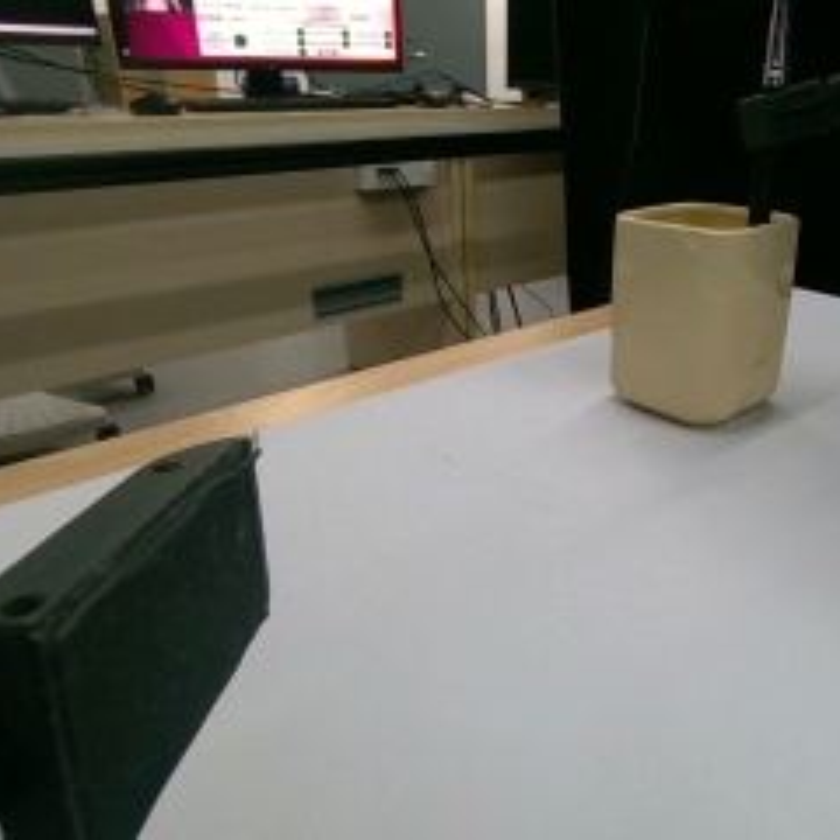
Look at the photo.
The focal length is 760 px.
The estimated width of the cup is 96 mm.
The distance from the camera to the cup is 382 mm.
